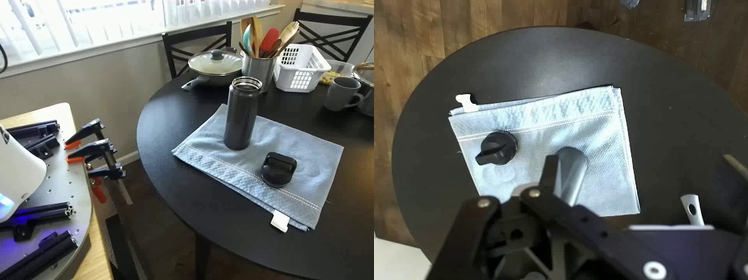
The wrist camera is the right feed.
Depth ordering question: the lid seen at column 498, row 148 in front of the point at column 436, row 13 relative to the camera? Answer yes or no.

Yes.

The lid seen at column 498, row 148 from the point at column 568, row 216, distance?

I'd say 51.4 cm.

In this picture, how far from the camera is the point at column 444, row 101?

67.6 cm, roughly.

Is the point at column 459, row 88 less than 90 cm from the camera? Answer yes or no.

Yes.

